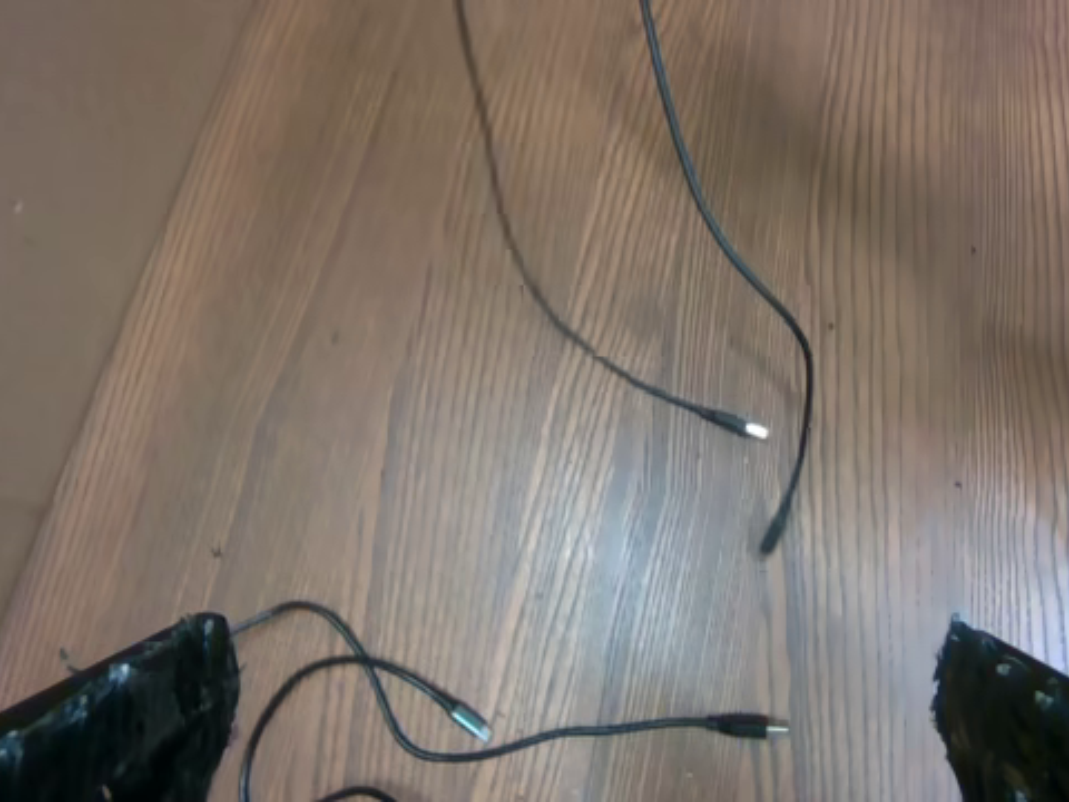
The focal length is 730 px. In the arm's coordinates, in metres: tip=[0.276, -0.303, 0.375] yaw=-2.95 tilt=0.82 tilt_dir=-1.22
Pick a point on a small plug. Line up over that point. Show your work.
Small plug: at (744, 725)
Spot straight below the gripper: (690, 664)
Gap right in the image ≈ 0.031 m
Gap up in the image ≈ -0.035 m
Image right, in the arm's axes = (cos(yaw), sin(yaw)) = (cos(-2.95), sin(-2.95)) = (-0.982, -0.190)
Image up, in the arm's axes = (-sin(yaw), cos(yaw)) = (0.190, -0.982)
Move = gap right × image right + gap up × image up = 0.031 × (-0.982, -0.190) + (-0.035) × (0.190, -0.982) = (-0.037, 0.028) m
Target = tip + move = (0.276, -0.303) + (-0.037, 0.028) = (0.239, -0.275) m
Distance to move = √((-0.037)² + 0.028²) = 0.046 m
Lined up to begin with (within 0.02 m)? 0.046 ≥ 0.02, so no
